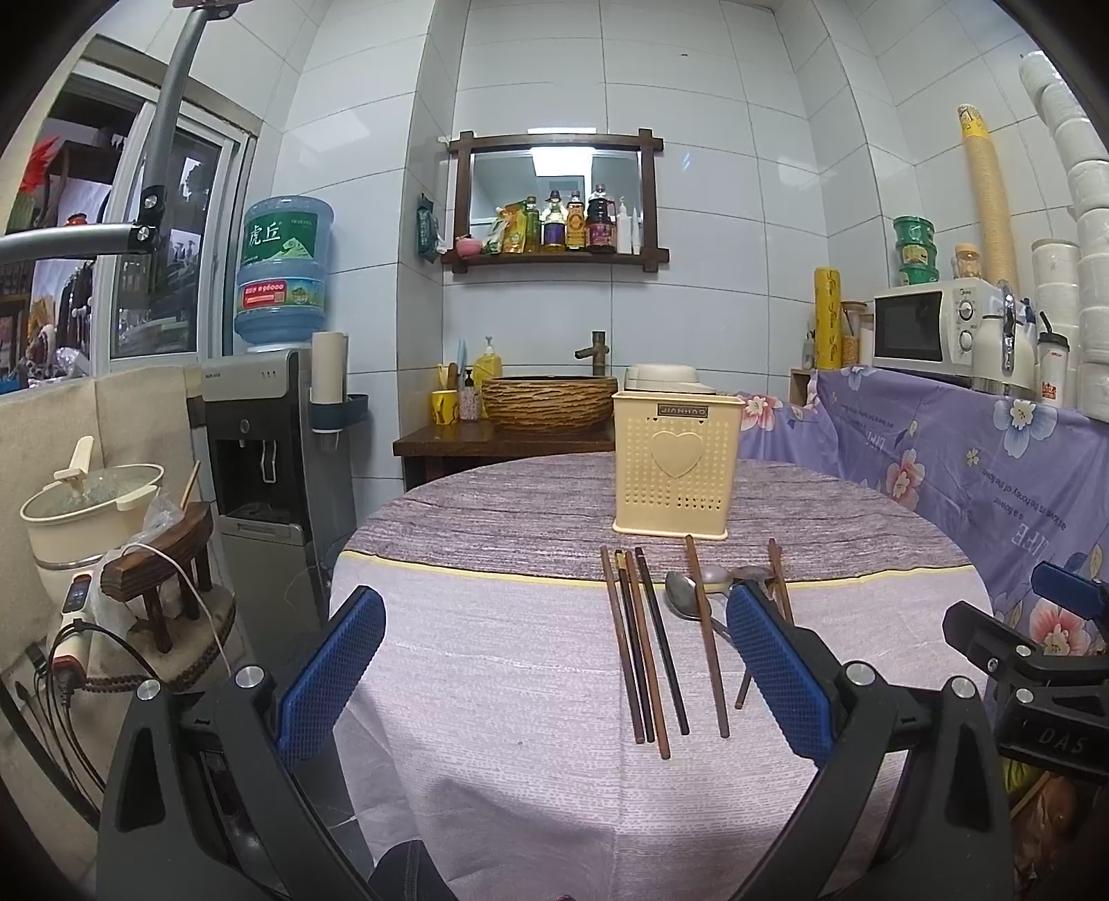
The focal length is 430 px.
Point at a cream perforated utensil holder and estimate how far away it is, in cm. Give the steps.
Position in the image: (671, 466)
Edges: (616, 462), (735, 468)
Size in the image = √((735 − 616)² + (468 − 462)²) = 119 px
Physical size ≈ 12.9 cm
Distance from the camera = focal length × physical size ÷ size in the image = 430 × 12.9 ÷ 119 = 46.6 cm
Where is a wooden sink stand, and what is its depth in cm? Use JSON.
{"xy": [509, 441], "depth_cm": 103.7}
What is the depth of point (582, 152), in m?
1.246
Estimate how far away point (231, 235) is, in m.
0.825
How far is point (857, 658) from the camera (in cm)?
22.4
